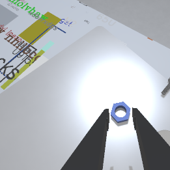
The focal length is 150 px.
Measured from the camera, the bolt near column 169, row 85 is 0.262 metres away.
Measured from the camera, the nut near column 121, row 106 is 0.270 metres away.
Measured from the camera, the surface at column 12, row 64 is 0.367 metres away.
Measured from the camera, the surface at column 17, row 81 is 0.349 metres away.
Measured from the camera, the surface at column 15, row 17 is 0.425 metres away.
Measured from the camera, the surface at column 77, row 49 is 0.350 metres away.
